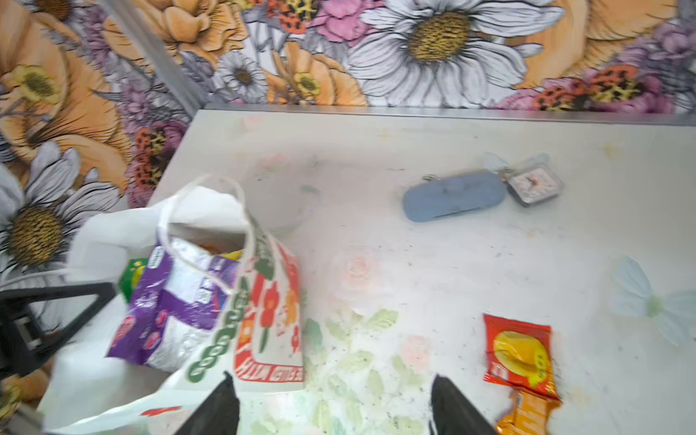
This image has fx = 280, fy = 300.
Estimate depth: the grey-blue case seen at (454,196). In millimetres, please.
471
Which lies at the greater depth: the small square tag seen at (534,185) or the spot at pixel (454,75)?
spot at pixel (454,75)
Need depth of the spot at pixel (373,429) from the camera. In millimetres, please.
380
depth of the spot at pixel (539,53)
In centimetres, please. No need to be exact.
49
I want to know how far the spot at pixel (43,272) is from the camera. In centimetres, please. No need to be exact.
51
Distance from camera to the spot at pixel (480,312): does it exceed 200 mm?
Yes
